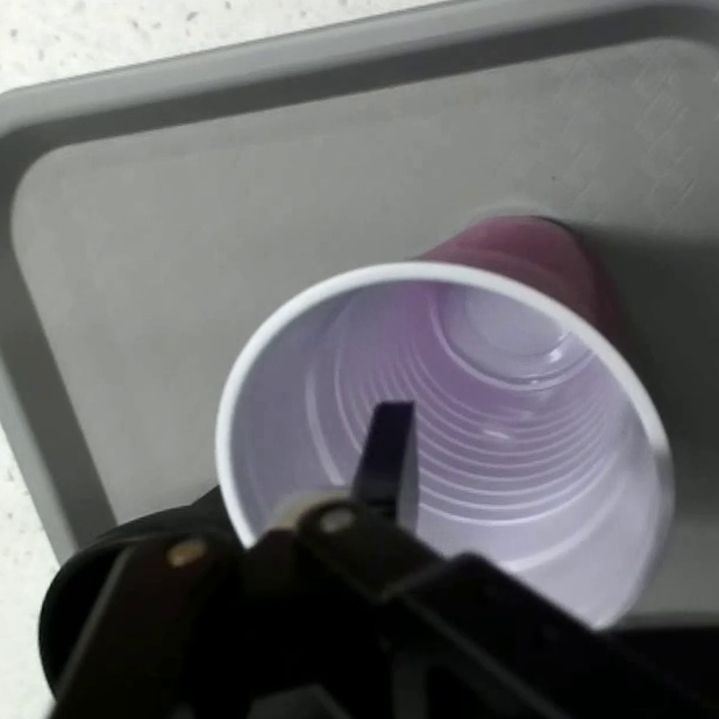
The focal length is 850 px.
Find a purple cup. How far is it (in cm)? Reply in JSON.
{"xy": [470, 329], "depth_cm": 27.9}
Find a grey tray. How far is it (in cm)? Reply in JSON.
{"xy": [625, 99], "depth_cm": 25.0}
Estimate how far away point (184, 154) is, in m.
0.28
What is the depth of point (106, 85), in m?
0.27
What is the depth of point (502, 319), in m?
0.28
